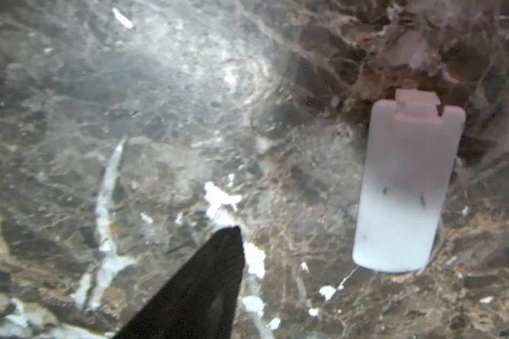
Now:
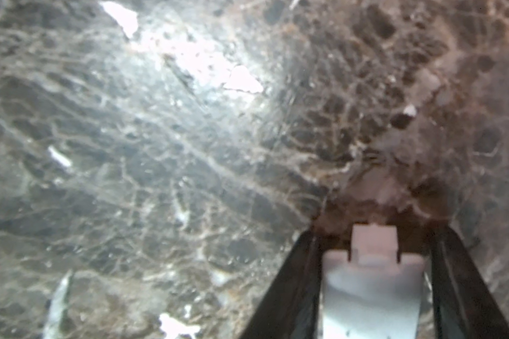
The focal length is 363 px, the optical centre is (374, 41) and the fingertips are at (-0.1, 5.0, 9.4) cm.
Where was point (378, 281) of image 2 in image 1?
[420, 132]
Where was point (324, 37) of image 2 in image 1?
out of view
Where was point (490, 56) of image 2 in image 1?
out of view
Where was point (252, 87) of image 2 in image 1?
out of view
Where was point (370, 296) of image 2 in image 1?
[411, 150]
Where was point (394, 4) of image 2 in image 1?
out of view
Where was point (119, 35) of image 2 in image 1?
out of view
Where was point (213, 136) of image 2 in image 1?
out of view
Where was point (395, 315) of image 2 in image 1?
[430, 171]
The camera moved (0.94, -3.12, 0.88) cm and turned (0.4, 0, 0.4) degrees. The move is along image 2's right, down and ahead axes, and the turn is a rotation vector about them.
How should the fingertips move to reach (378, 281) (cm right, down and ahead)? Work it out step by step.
In image 1: (420, 132)
Lens distortion: small
Corrected for the turn = (420, 132) rotated by (-0.4, 0, -0.4) degrees = (421, 134)
Shift in y = 134 − 281 = -147 px
Pixels from centre = 134 − 41 = 93 px
Depth = (focal length × move down − pixels from centre × move ahead) ÷ shift = (363 × (-3.12) − 93 × 0.88) ÷ (-147) = (-1132.56 − 81.84) ÷ (-147) = -1214.4 ÷ (-147) = 8.3 cm
Right of the camera ≈ 0.1 cm
Down from the camera ≈ 5.1 cm
From the fingertips = (right, down, depth) − fingertips = (0.1, 5.1, 8.3) − (-0.1, 5.0, 9.4) = (0.2, 0.1, -1.1) cm
Would the fingertips close on that exact spot? yes
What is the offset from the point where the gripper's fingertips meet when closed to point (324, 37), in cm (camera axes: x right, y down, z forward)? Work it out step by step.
In image 1: out of view, so can't triangulate
Estimated depth ≈ 7.9 cm
Right of the camera = (x − centre x) × depth ÷ focal length = (324 − 374) × 7.9 ÷ 363 = -1.1 cm
Down from the camera = (y − centre y) × depth ÷ focal length = (37 − 41) × 7.9 ÷ 363 = -0.1 cm
From the fingertips = (right, down, depth) − fingertips = (-1.1, -0.1, 7.9) − (-0.1, 5.0, 9.4) = (-1.0, -5.1, -1.5) cm
Would the fingertips close on that exact spot? no
